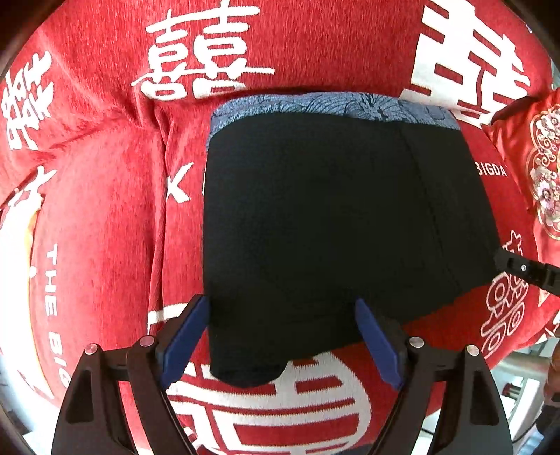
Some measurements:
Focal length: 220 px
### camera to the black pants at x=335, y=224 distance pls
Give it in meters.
0.128

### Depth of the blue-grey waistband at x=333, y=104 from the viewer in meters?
0.151

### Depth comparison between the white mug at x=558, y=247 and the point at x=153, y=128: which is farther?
Not in this picture

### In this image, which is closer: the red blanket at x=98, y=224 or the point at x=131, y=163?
red blanket at x=98, y=224

